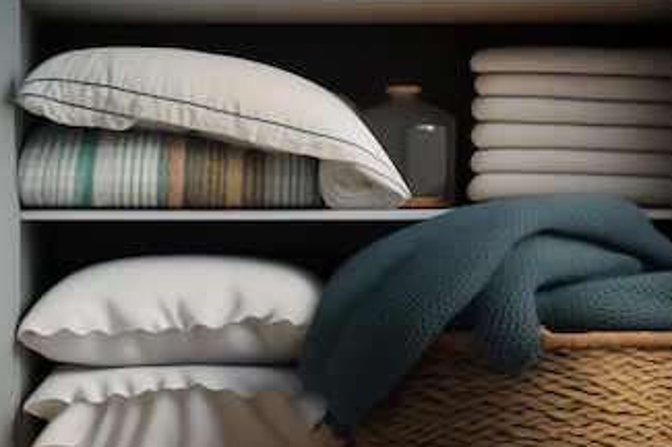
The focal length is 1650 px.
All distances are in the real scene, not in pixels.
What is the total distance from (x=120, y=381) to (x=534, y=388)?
30.3 inches

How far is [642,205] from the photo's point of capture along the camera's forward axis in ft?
10.7

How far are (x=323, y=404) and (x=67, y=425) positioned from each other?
1.57 feet

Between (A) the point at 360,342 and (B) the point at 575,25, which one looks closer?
(A) the point at 360,342

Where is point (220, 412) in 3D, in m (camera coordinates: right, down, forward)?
(-0.22, 0.36, 3.14)

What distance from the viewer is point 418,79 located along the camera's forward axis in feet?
11.7

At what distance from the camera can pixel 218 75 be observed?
122 inches

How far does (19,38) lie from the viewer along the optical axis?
3.19 metres

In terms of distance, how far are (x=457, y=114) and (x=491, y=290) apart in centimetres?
75

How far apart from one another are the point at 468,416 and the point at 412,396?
112 mm

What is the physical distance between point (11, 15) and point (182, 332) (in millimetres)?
693

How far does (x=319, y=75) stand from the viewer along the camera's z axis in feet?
11.7

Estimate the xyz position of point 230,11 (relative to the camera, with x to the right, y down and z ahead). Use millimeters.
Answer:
(-215, -432, 3361)

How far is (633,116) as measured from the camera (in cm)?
327

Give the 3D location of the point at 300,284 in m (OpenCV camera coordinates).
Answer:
(-0.07, 0.12, 3.16)

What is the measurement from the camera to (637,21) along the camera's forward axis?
3.49 meters

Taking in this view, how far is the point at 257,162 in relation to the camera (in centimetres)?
320

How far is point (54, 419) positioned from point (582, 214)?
1.06m

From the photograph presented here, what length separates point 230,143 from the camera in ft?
10.5

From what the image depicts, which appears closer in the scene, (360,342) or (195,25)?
(360,342)
